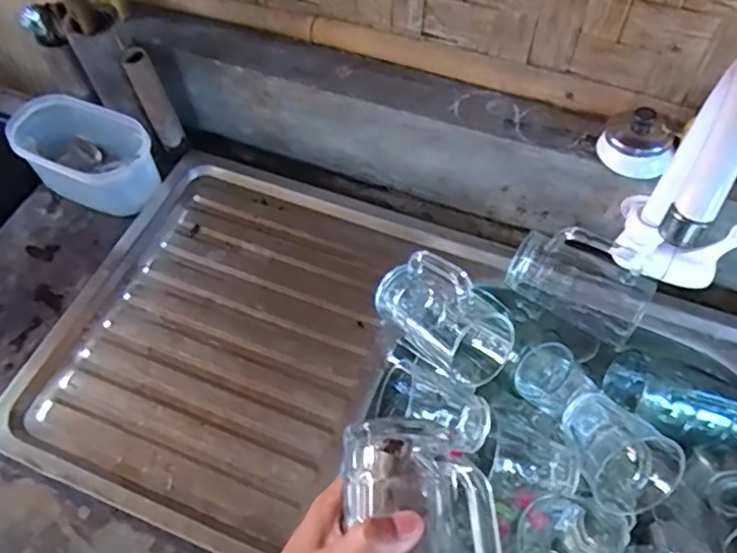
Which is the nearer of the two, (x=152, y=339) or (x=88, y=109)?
(x=152, y=339)

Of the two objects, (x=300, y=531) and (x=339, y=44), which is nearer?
(x=300, y=531)

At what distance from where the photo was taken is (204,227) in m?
0.730

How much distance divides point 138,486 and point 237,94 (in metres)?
0.454

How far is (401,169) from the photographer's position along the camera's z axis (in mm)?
722

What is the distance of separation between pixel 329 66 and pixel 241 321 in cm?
30.2

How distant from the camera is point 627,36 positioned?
23.26 inches

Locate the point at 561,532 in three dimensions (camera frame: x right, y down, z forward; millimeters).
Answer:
(174, 230, 557)

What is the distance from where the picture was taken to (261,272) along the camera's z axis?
708mm

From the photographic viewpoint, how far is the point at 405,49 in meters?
0.694

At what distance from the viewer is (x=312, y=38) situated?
712 millimetres

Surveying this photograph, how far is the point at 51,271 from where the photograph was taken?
2.319ft

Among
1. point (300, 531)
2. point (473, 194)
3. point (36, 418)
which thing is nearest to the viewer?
point (300, 531)

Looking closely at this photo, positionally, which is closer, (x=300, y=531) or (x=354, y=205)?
(x=300, y=531)

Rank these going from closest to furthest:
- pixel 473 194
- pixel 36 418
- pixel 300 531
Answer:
pixel 300 531 → pixel 36 418 → pixel 473 194

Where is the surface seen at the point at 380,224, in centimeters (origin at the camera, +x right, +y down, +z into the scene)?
(1.5, -6.2, 73.6)

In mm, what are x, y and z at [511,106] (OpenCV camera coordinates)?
(153, -181, 660)

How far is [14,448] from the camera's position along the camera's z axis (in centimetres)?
58.3

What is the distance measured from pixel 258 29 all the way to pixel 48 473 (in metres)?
0.529

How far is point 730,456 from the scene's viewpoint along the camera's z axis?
1.981ft

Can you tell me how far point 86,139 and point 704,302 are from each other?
30.22 inches

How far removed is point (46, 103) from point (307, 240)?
354 millimetres

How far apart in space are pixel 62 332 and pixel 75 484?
167 millimetres
